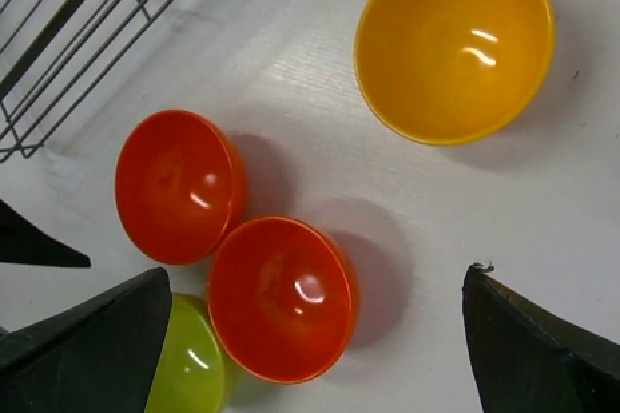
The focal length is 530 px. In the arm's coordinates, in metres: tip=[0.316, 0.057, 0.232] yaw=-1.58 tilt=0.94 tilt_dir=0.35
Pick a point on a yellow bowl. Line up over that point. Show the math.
Yellow bowl: pixel (453, 42)
Going straight down, the gripper lands at: (469, 239)
Gap right in the picture ~ -0.006 m
Gap up in the picture ~ 0.123 m
Picture right, in the arm's axes = (cos(yaw), sin(yaw)) = (cos(-1.58), sin(-1.58)) = (-0.009, -1.000)
Picture up, in the arm's axes = (-sin(yaw), cos(yaw)) = (1.000, -0.009)
Move = gap right * picture right + gap up * picture up = -0.006 * (-0.009, -1.000) + 0.123 * (1.000, -0.009) = (0.123, 0.005) m
New position = tip + move = (0.316, 0.057) + (0.123, 0.005) = (0.439, 0.062) m
Length of the move = sqrt(0.123**2 + 0.005**2) = 0.123 m
Lined up before moving (within 0.02 m)? 0.123 >= 0.02, so no
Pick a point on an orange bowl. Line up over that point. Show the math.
Orange bowl: pixel (181, 189)
Going straight down, the gripper lands at: (469, 239)
Gap right in the picture ~ -0.220 m
Gap up in the picture ~ 0.034 m
Picture right, in the arm's axes = (cos(yaw), sin(yaw)) = (cos(-1.58), sin(-1.58)) = (-0.009, -1.000)
Picture up, in the arm's axes = (-sin(yaw), cos(yaw)) = (1.000, -0.009)
Move = gap right * picture right + gap up * picture up = -0.220 * (-0.009, -1.000) + 0.034 * (1.000, -0.009) = (0.036, 0.220) m
New position = tip + move = (0.316, 0.057) + (0.036, 0.220) = (0.352, 0.277) m
Length of the move = sqrt(0.036**2 + 0.220**2) = 0.223 m
Lined up before moving (within 0.02 m)? 0.223 >= 0.02, so no
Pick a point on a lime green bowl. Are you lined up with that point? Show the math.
Lime green bowl: pixel (195, 378)
Going straight down, the gripper lands at: (469, 239)
Gap right in the picture ~ -0.209 m
Gap up in the picture ~ -0.117 m
Picture right, in the arm's axes = (cos(yaw), sin(yaw)) = (cos(-1.58), sin(-1.58)) = (-0.009, -1.000)
Picture up, in the arm's axes = (-sin(yaw), cos(yaw)) = (1.000, -0.009)
Move = gap right * picture right + gap up * picture up = -0.209 * (-0.009, -1.000) + (-0.117) * (1.000, -0.009) = (-0.115, 0.210) m
New position = tip + move = (0.316, 0.057) + (-0.115, 0.210) = (0.201, 0.267) m
Length of the move = sqrt((-0.115)**2 + 0.210**2) = 0.239 m
Lined up (within 0.02 m)? 0.239 >= 0.02, so no
